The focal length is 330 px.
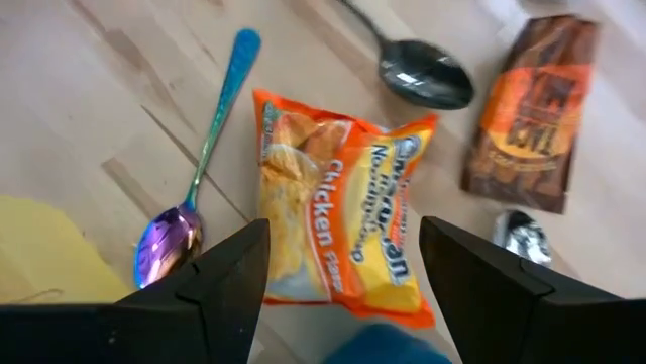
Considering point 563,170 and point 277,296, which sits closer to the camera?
point 277,296

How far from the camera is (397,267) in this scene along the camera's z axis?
17.6 centimetres

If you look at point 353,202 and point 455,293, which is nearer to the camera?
point 455,293

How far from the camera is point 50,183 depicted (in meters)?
0.20

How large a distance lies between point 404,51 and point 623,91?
0.17 metres

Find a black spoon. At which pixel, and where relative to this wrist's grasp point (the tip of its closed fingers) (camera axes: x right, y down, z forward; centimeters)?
(424,79), offset (5.7, -8.5, 10.6)

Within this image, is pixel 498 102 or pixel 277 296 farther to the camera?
pixel 498 102

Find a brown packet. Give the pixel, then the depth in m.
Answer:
(530, 112), 0.219 m

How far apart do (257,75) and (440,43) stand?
13.3 cm

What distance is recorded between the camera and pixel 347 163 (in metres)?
0.17

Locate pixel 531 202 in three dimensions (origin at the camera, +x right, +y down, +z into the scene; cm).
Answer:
(14.6, 1.6, 22.8)

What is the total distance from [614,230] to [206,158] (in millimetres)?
292

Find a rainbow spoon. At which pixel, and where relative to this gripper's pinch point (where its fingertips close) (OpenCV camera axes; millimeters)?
[197, 182], offset (-90, -17, 102)

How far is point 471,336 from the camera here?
3.38 inches

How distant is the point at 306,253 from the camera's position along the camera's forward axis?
165 mm

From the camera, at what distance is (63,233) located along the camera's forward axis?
20.1 centimetres

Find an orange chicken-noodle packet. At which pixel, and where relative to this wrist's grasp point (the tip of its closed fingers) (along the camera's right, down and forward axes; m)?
(338, 216), offset (-0.002, 0.000, 0.058)

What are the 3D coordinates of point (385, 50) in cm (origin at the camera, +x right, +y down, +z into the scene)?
(4.5, -9.2, 23.1)

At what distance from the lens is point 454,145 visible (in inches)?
9.07

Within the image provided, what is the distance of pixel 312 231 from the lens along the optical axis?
0.546 feet

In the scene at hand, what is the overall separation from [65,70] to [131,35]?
47mm
